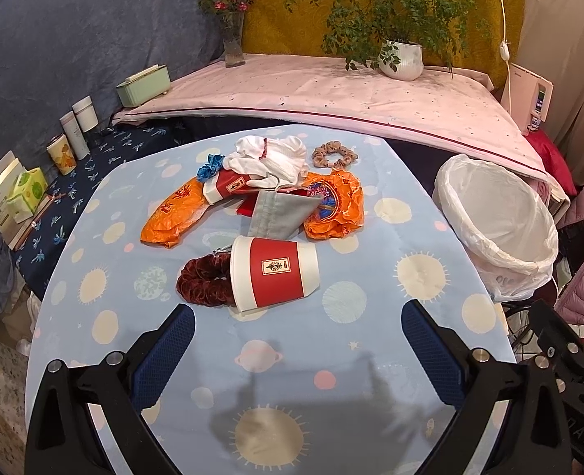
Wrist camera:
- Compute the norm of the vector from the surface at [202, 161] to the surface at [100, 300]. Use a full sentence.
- The segment joining the surface at [202, 161] and the surface at [100, 300] has a length of 31.4 cm.
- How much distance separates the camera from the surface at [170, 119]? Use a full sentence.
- The camera is separated from the surface at [170, 119] by 72.0 cm.
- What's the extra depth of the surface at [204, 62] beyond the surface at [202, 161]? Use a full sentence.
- The surface at [204, 62] is more remote from the camera than the surface at [202, 161] by 55.7 cm.
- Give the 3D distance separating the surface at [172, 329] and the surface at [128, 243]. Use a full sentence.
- The surface at [172, 329] and the surface at [128, 243] are 32.7 cm apart.
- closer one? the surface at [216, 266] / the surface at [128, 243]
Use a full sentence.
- Comparing the surface at [216, 266] with the surface at [128, 243], the nearer to the camera is the surface at [216, 266].
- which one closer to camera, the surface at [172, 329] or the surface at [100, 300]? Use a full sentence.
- In this photo, of the surface at [172, 329] and the surface at [100, 300], the one closer to the camera is the surface at [172, 329].
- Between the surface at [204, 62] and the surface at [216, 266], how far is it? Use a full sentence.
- Going straight from the surface at [216, 266] to the surface at [204, 62] covers 123.9 cm.
